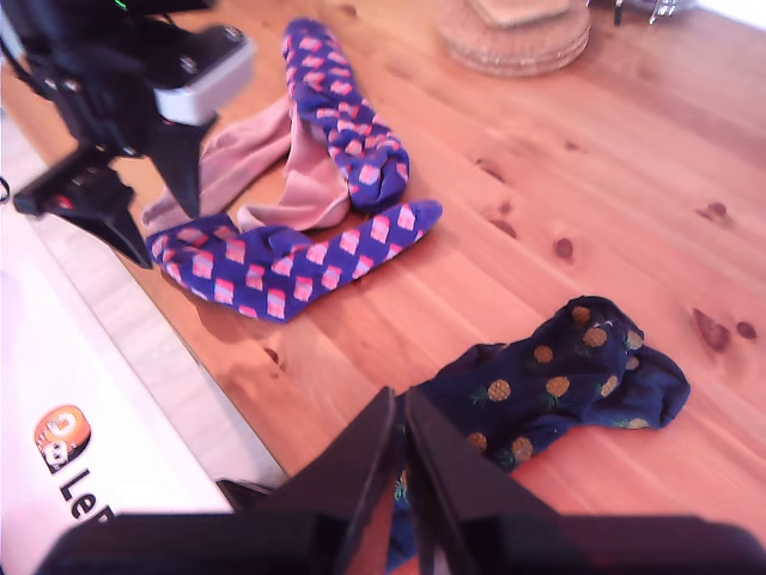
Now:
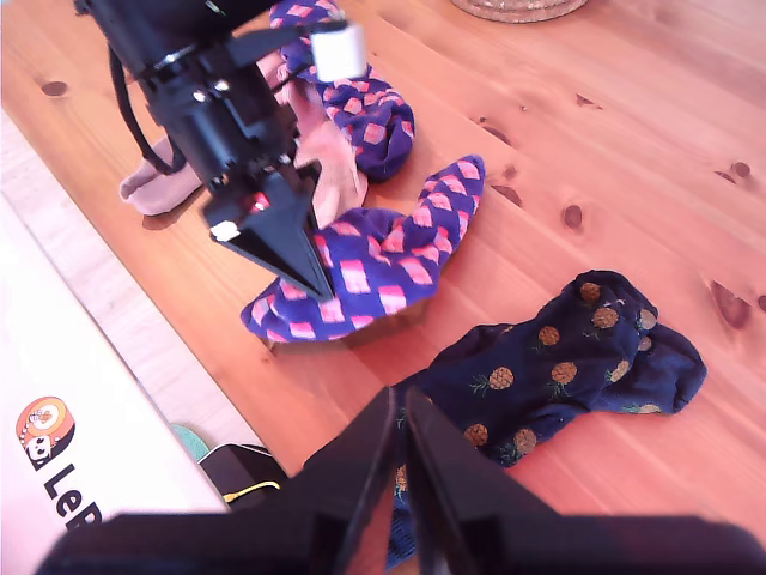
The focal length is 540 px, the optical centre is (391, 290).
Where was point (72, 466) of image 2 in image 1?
[87, 471]
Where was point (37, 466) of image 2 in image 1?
[53, 470]
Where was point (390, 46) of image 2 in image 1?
[395, 94]
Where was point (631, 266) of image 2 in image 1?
[618, 294]
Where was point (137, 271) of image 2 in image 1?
[153, 291]
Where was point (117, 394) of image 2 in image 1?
[133, 404]
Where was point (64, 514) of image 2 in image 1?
[77, 516]
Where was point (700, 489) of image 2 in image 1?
[687, 499]
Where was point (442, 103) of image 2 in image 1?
[442, 146]
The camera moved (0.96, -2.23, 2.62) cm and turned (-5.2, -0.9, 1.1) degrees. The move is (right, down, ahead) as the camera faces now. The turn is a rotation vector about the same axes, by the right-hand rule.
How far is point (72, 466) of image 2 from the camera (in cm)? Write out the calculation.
Match in image 1: (87, 471)
Lens distortion: small
Corrected for the turn = (87, 471) rotated by (5.2, 0.9, -1.1) degrees = (109, 422)
Shift in y = 422 - 466 = -44 px
Pixels from centre = 422 - 290 = 132 px
Depth = (focal length × move down - pixels from centre × move ahead) / shift = (540 × (-2.23) - 132 × 2.62) / (-44) = (-1204.2 - 345.84) / (-44) = -1550.04 / (-44) = 35.2 cm
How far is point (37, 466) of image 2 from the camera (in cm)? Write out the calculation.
Match in image 1: (53, 470)
Lens distortion: small
Corrected for the turn = (53, 470) rotated by (5.2, 0.9, -1.1) degrees = (76, 422)
Shift in y = 422 - 466 = -44 px
Pixels from centre = 422 - 290 = 132 px
Depth = (focal length × move down - pixels from centre × move ahead) / shift = (540 × (-2.23) - 132 × 2.62) / (-44) = (-1204.2 - 345.84) / (-44) = -1550.04 / (-44) = 35.2 cm
